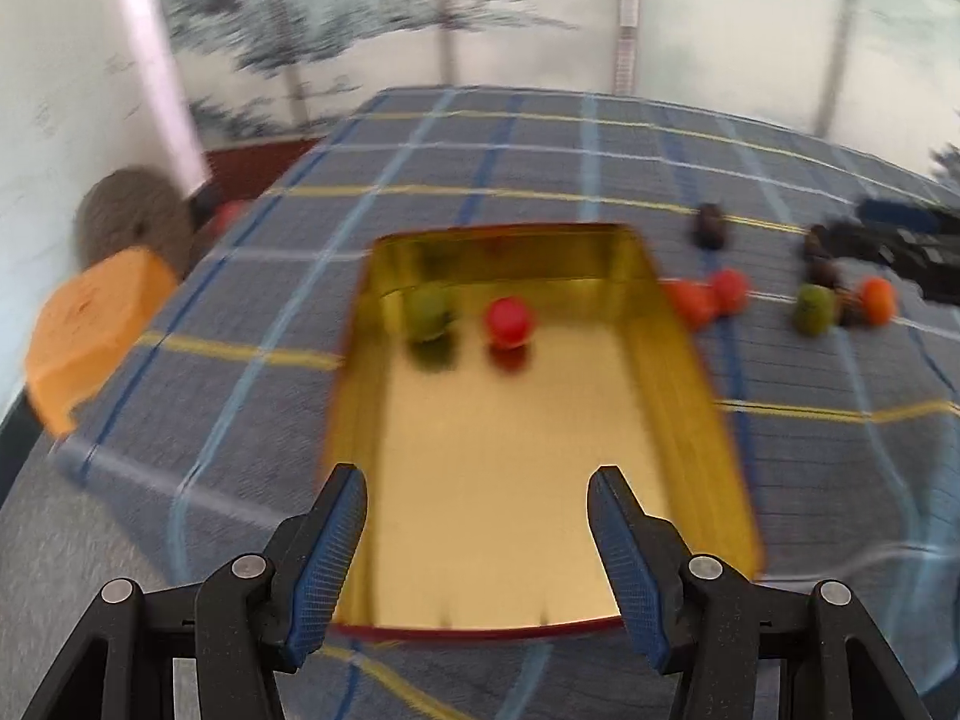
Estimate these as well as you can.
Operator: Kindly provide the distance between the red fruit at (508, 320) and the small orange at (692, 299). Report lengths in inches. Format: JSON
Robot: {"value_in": 4.7}
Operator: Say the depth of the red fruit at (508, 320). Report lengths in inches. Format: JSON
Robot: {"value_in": 10.7}
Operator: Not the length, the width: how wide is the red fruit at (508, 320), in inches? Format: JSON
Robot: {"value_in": 1.1}
